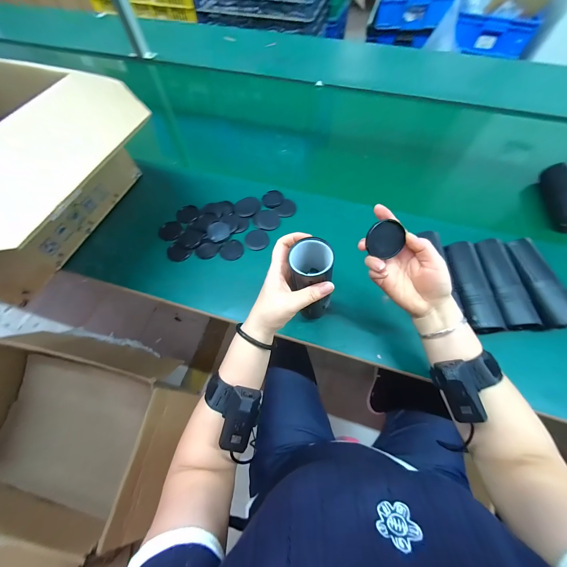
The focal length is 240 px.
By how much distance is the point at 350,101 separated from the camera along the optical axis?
88.0 centimetres

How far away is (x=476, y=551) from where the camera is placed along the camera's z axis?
18.2 cm

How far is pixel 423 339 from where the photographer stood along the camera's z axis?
1.094 ft

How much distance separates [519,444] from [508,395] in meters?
0.05

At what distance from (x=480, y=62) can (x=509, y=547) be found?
172.6 centimetres

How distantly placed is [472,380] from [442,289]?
0.11 meters

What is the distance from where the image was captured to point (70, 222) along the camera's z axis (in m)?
0.48

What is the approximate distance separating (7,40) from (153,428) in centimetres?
163.4

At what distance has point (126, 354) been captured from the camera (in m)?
0.86

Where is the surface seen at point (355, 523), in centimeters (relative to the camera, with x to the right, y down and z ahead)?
(6.2, 20.5, 20.5)

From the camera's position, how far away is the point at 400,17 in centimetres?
136.0

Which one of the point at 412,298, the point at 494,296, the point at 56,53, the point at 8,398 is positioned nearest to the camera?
the point at 412,298

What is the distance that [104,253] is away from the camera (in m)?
0.51

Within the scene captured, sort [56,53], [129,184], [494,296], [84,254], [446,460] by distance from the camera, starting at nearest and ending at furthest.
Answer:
[494,296] < [446,460] < [84,254] < [129,184] < [56,53]

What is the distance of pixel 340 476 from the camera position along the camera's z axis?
0.805 ft

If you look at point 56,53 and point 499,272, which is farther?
point 56,53

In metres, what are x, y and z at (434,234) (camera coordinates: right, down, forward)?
(0.286, -0.093, 0.455)

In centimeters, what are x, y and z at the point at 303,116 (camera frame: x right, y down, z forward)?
(8.3, -67.9, 96.9)

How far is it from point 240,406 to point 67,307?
1.46m

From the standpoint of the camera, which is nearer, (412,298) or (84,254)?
(412,298)

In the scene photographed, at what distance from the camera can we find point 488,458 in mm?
279

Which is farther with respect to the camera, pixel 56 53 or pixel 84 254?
pixel 56 53

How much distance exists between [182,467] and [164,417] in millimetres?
520
